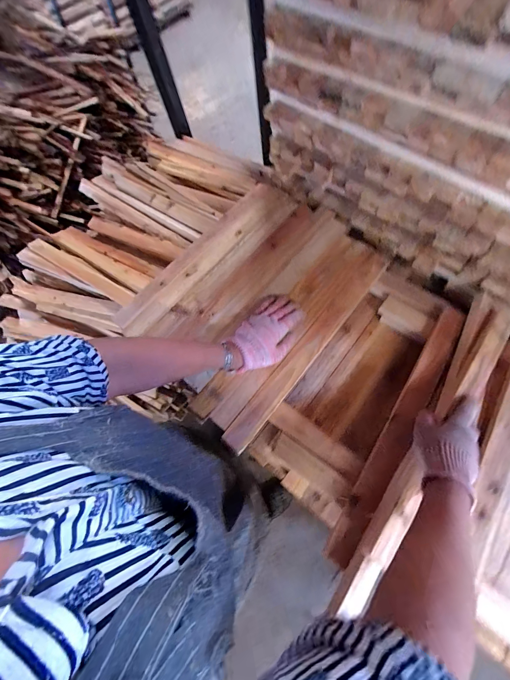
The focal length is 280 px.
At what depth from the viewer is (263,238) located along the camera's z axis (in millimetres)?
644

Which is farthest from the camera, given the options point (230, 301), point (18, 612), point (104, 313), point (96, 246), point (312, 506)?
point (96, 246)

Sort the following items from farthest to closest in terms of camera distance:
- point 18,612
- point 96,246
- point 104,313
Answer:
1. point 96,246
2. point 104,313
3. point 18,612

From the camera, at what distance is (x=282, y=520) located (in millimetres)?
1196

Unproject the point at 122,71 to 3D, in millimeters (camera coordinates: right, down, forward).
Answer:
(-889, -1803, 1857)

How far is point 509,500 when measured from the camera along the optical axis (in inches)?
18.56

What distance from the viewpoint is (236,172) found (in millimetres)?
1098

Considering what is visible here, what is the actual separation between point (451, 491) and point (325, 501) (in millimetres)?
221

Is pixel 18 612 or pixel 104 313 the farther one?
pixel 104 313

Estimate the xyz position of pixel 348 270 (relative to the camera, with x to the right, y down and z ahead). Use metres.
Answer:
(0.203, -0.152, 0.599)

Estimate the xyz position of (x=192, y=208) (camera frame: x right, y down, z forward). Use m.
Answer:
(-0.210, -0.441, 0.928)

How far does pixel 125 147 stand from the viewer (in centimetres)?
189.2

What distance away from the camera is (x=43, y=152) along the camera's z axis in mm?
1381

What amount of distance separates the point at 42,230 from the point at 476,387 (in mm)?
1715

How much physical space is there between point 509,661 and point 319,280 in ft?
2.143

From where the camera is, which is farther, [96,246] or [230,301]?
[96,246]

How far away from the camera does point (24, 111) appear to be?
1380 mm

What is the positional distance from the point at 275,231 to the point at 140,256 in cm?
59.2

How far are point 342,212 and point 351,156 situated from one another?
13.7cm

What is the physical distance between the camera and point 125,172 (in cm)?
100.8

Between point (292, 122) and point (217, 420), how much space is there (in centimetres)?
64.2

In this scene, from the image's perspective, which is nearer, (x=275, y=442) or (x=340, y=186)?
(x=275, y=442)

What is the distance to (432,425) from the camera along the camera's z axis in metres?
0.414
